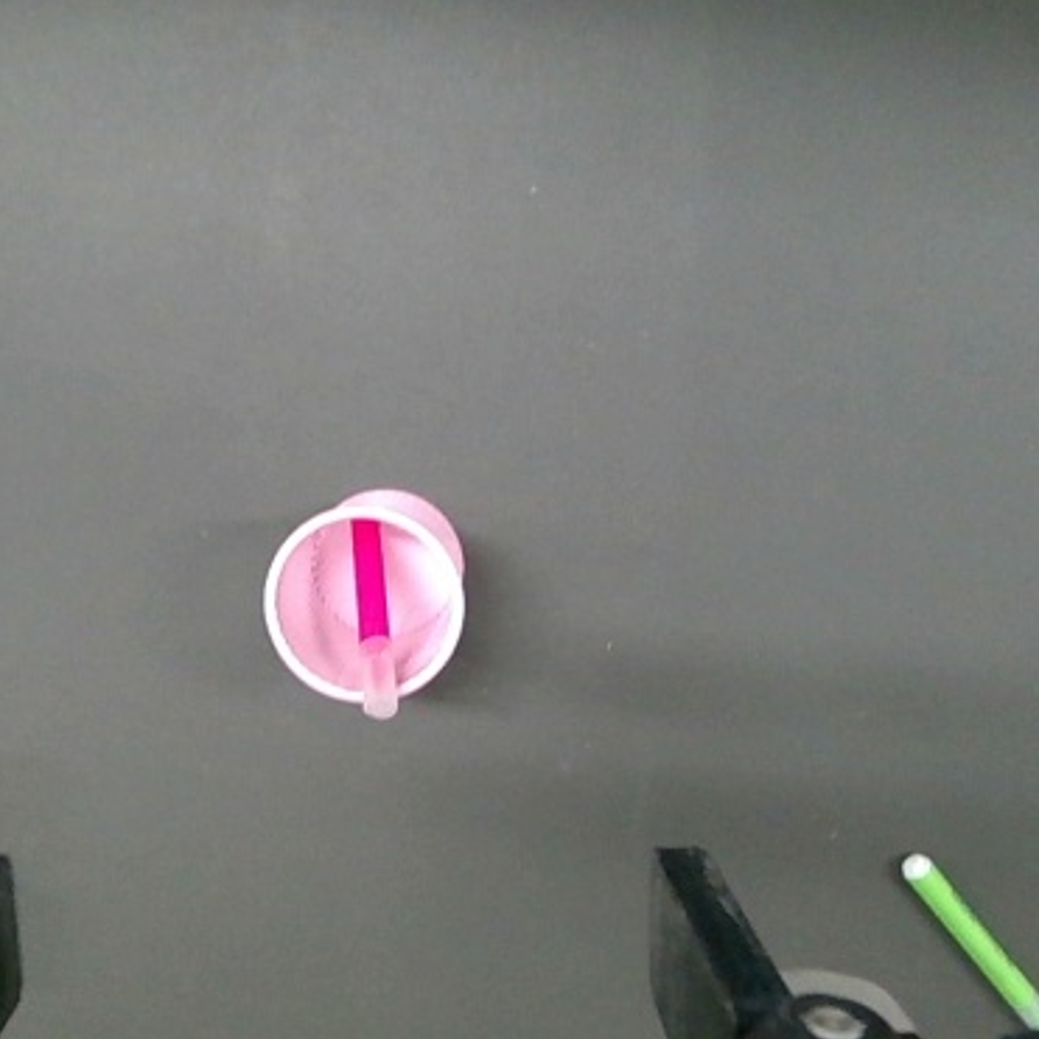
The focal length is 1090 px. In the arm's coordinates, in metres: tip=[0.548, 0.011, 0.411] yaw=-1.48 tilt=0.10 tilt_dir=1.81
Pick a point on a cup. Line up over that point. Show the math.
Cup: pixel (320, 603)
Spot straight below the gripper: (459, 577)
Gap right in the picture ≈ -0.078 m
Gap up in the picture ≈ -0.026 m
Picture right, in the arm's axes = (cos(yaw), sin(yaw)) = (cos(-1.48), sin(-1.48)) = (0.091, -0.996)
Picture up, in the arm's axes = (-sin(yaw), cos(yaw)) = (0.996, 0.091)
Move = gap right * picture right + gap up * picture up = -0.078 * (0.091, -0.996) + (-0.026) * (0.996, 0.091) = (-0.033, 0.075) m
Target = tip + move = (0.548, 0.011) + (-0.033, 0.075) = (0.515, 0.086) m
Distance to move = sqrt((-0.033)^2 + 0.075^2) = 0.082 m
Lined up to begin with (within 0.02 m)? 0.082 >= 0.02, so no
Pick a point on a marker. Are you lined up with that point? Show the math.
Marker: pixel (373, 592)
Spot straight below the gripper: (459, 577)
Gap right in the picture ≈ -0.042 m
Gap up in the picture ≈ -0.012 m
Picture right, in the arm's axes = (cos(yaw), sin(yaw)) = (cos(-1.48), sin(-1.48)) = (0.091, -0.996)
Picture up, in the arm's axes = (-sin(yaw), cos(yaw)) = (0.996, 0.091)
Move = gap right * picture right + gap up * picture up = -0.042 * (0.091, -0.996) + (-0.012) * (0.996, 0.091) = (-0.016, 0.041) m
Target = tip + move = (0.548, 0.011) + (-0.016, 0.041) = (0.532, 0.052) m
Distance to move = sqrt((-0.016)^2 + 0.041^2) = 0.044 m
Lined up (within 0.02 m)? 0.044 >= 0.02, so no
